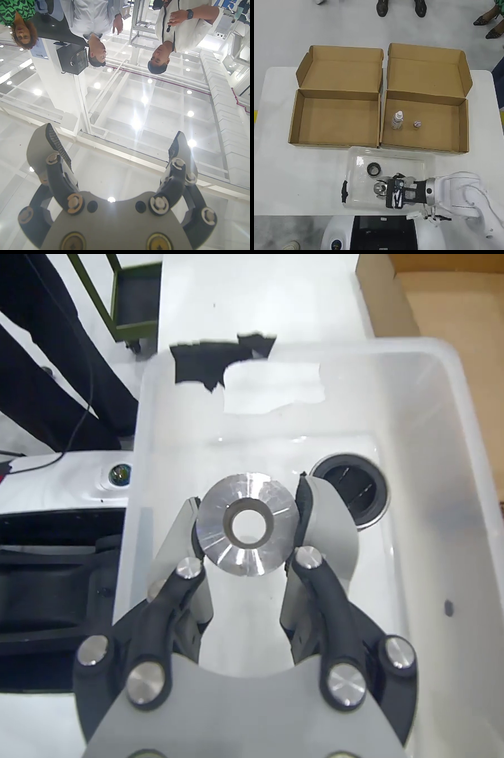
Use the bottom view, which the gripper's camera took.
Need to know how long the white label @ x=273, y=390 is before moving on.

roughly 7.1 centimeters

